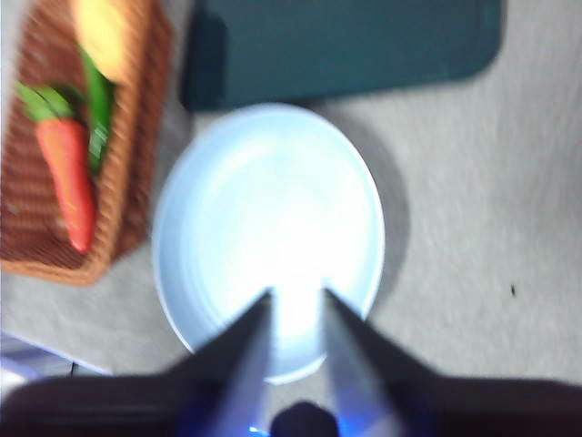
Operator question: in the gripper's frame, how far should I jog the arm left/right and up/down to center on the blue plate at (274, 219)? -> left by 2 centimetres / down by 5 centimetres
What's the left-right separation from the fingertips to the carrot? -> left by 22 centimetres
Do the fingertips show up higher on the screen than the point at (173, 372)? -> yes
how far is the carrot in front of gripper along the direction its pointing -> 27 centimetres
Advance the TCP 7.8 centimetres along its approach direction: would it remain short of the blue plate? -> yes
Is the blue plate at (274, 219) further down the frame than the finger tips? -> no
